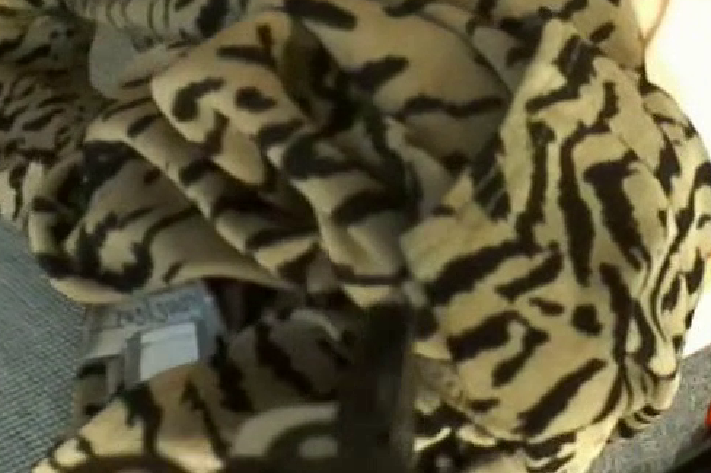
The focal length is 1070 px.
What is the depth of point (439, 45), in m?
0.172
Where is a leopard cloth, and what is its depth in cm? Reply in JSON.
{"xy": [386, 134], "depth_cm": 16.1}
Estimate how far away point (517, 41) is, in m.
0.175
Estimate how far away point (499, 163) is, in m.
0.155
